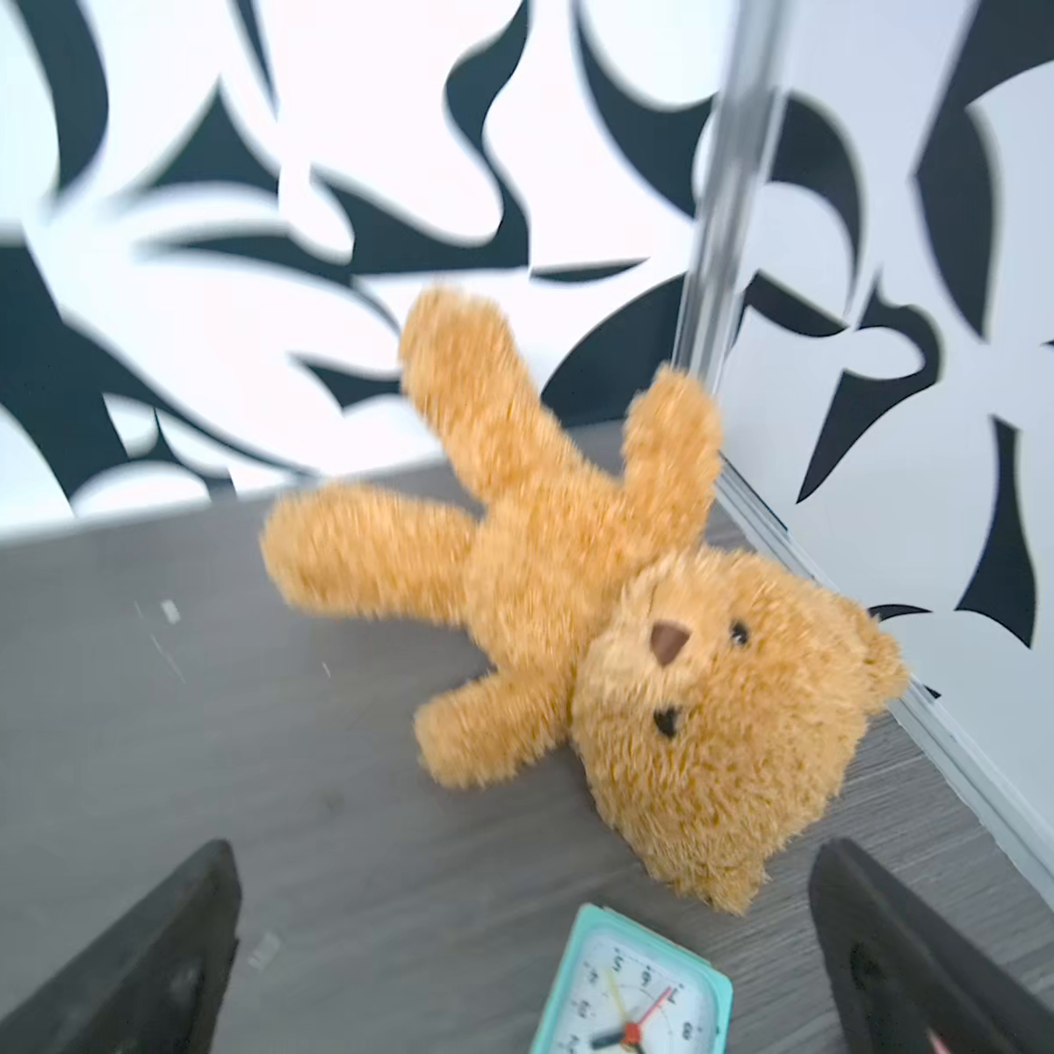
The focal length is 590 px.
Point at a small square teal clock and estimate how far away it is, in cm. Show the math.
Position in the image: (628, 994)
Edge pixels: (555, 978), (727, 978)
Size in pixels = 727 - 555 = 172 px
Actual size ~ 6.4 cm
Depth = focal length * actual size / size in pixels = 590 * 6.4 / 172 = 22.0 cm
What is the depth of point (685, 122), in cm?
45.1
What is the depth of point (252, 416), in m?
0.470
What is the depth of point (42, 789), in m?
0.316
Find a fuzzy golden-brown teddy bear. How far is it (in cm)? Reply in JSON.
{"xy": [594, 584], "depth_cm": 30.1}
